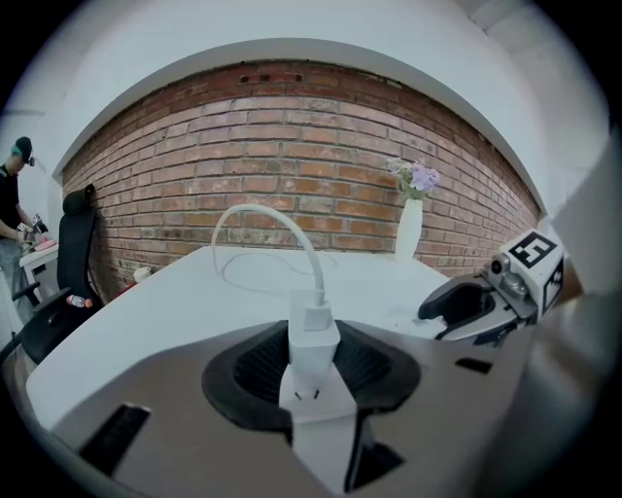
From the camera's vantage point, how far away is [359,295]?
277 mm

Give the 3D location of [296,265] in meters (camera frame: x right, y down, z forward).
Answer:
(-0.039, 0.045, 0.397)

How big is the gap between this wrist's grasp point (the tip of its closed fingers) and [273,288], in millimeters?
192

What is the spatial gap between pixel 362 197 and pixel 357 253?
0.200m

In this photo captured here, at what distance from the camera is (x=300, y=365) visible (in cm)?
8.3

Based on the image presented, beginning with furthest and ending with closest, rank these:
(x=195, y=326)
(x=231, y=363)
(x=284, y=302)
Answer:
(x=284, y=302) > (x=195, y=326) > (x=231, y=363)

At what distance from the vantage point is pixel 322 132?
409 mm

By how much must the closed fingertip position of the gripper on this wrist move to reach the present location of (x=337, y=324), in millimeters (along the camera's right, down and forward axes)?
(10, -1, -15)

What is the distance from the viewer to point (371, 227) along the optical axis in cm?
51.0

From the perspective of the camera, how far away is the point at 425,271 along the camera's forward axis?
1.289 ft

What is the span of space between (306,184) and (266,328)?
0.455 m

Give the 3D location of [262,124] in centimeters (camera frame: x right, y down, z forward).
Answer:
(-16.0, -41.3, 38.7)

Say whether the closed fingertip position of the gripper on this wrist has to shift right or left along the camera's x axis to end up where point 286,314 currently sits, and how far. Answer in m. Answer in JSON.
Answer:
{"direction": "left", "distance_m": 0.047}

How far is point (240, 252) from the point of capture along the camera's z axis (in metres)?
0.452

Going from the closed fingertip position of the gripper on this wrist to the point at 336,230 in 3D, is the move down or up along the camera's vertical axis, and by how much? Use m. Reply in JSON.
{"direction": "up", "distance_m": 0.118}

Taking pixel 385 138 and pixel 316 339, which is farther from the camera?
pixel 385 138

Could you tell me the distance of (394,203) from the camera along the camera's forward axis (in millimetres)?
491

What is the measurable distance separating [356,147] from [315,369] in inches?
22.36

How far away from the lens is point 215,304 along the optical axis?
212 mm

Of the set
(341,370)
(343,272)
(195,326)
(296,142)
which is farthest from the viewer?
(296,142)

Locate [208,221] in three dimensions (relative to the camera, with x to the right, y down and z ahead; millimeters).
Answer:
(-373, -99, 466)

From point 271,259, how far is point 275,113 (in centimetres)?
48.3

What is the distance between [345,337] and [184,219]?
0.653m

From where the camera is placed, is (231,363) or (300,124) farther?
(300,124)

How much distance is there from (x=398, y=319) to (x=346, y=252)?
0.341m

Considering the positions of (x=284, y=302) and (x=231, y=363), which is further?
(x=284, y=302)

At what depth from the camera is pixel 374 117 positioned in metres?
0.396
